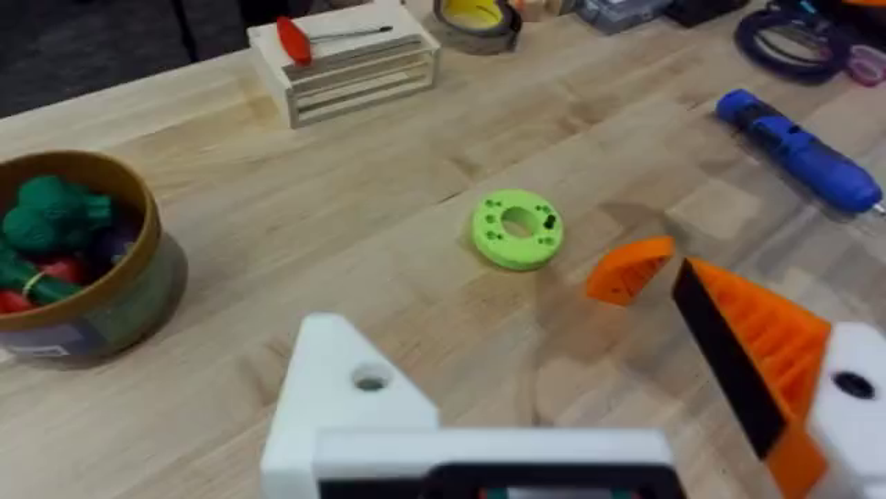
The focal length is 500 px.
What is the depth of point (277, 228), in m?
0.47
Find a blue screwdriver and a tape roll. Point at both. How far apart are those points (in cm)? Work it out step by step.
Blue screwdriver: pixel (820, 167), depth ≈ 55.9 cm
Tape roll: pixel (481, 22), depth ≈ 68.7 cm
Gap in the image plane ≈ 42.6 cm
Depth gap = 68.7 − 55.9 = 12.8 cm
Total distance = √(gap in the image plane² + depth gap²) = √(42.6² + 12.8²) = 44.5 cm
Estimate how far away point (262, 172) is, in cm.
50.6
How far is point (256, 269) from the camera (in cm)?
44.4
